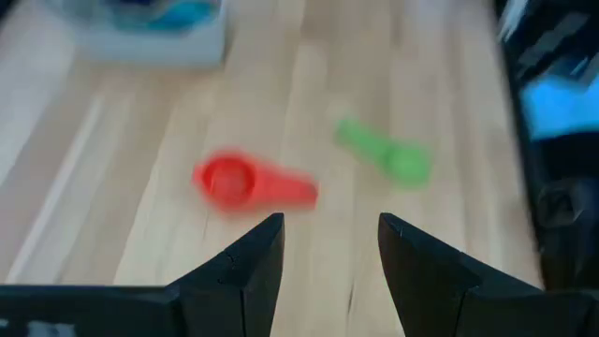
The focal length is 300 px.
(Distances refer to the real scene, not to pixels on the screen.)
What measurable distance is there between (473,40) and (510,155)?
21.8cm

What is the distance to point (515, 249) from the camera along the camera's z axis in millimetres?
366

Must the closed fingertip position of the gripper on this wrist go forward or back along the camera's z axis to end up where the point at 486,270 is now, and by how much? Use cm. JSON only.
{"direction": "back", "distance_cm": 4.4}

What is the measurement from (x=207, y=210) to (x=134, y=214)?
0.075 meters

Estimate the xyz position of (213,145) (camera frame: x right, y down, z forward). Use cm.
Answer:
(-10.7, -3.2, 36.5)

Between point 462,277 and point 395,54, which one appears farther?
point 395,54

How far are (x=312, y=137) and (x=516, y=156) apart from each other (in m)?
0.293

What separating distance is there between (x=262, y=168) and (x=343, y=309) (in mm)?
170

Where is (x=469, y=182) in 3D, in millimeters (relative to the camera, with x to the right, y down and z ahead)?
(219, 13, 396)

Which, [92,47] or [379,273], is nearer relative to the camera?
[379,273]

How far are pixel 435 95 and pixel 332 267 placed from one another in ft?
0.982

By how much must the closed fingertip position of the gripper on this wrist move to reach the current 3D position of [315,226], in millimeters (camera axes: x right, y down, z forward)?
(5, 42, 233)

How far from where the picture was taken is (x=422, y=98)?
44.1 centimetres

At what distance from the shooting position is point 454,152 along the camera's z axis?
41.2 cm

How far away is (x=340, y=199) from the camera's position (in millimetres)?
360

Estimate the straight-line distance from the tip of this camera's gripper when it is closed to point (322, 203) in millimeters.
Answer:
246

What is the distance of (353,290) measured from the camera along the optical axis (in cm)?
32.0

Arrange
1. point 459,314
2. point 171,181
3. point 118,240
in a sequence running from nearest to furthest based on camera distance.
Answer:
point 459,314 < point 118,240 < point 171,181

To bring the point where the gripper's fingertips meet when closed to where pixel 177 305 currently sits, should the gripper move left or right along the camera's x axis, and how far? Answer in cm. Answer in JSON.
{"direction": "left", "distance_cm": 2.5}

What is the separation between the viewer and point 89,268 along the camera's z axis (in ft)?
0.962

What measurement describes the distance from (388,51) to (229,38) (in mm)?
242

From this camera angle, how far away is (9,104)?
35.0 centimetres

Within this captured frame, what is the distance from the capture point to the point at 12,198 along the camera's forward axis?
30.9cm

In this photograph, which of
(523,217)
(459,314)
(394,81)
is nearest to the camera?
(459,314)

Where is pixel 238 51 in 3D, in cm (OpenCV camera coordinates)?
(-9.1, -17.0, 42.7)

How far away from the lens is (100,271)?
293 millimetres
